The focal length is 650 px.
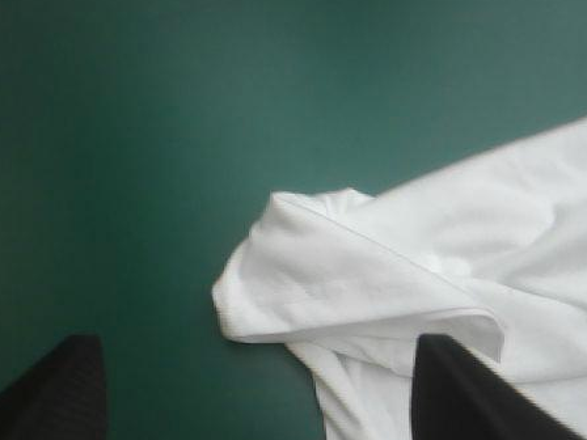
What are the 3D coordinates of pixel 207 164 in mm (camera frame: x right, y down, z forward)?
(-53, -34, 394)

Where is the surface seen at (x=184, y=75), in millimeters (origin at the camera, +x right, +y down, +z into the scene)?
(-70, -93, 410)

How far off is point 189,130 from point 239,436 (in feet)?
0.601

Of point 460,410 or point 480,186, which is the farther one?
point 480,186

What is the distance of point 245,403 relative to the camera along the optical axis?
0.356 m

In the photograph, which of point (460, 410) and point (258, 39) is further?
point (258, 39)

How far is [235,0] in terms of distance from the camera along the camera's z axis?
0.423 meters

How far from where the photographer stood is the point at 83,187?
15.37 inches

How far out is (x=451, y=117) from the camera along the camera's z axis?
40.1 centimetres

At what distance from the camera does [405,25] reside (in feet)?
1.375

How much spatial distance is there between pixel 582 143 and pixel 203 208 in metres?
0.223

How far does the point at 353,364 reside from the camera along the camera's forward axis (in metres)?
0.359

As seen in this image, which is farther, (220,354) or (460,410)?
(220,354)

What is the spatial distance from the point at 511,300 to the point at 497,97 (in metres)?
0.127

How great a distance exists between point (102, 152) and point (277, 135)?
0.357 feet

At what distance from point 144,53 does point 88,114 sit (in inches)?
2.14

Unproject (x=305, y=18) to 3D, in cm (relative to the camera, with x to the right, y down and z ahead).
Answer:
(0.8, -13.1, 42.0)

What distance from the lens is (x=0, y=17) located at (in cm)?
42.3

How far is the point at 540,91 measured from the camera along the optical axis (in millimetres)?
405

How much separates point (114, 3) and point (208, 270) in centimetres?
19.3

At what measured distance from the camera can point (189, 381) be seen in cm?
35.9
